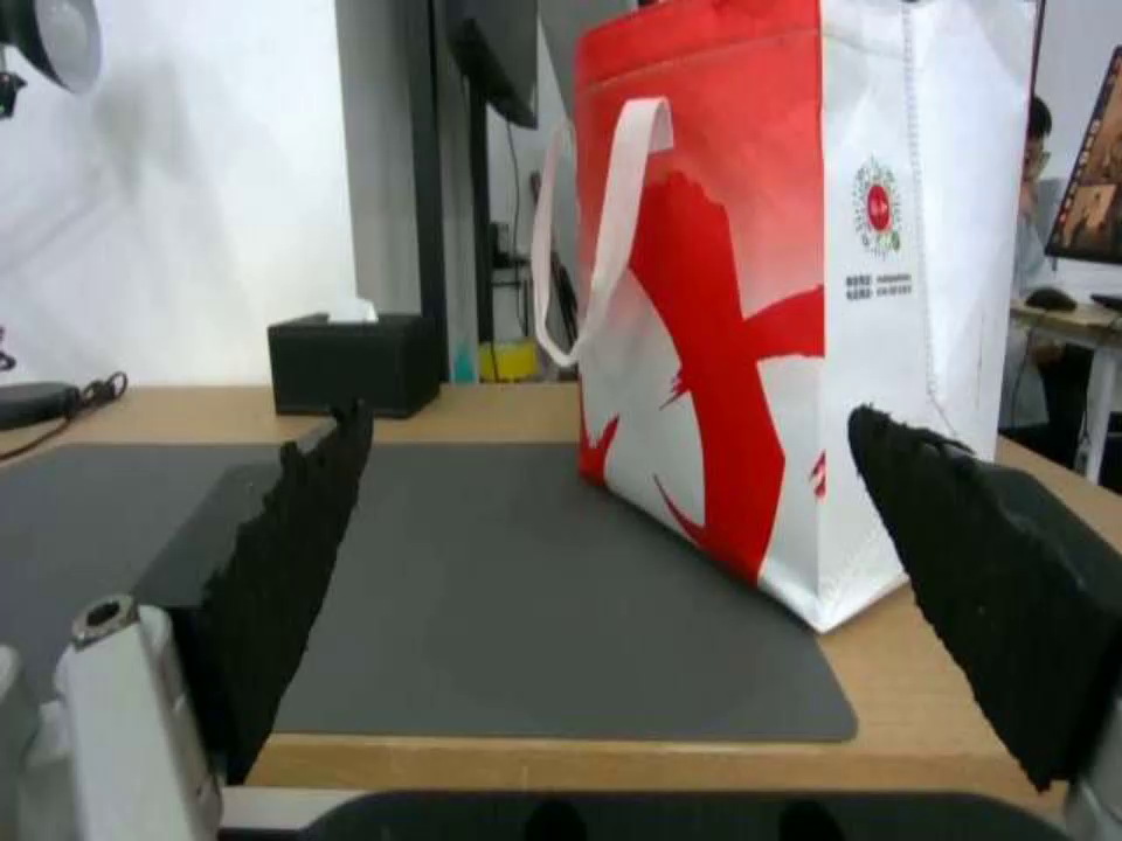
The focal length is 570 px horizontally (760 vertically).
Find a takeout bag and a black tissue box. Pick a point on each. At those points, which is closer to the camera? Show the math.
Takeout bag: pixel (801, 165), depth ≈ 32.2 cm
Black tissue box: pixel (380, 363), depth ≈ 74.4 cm
Compare the depths: 32.2 < 74.4
Closer to the camera: takeout bag
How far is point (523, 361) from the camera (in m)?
1.129
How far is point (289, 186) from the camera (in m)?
0.899
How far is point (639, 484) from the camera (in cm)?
45.8
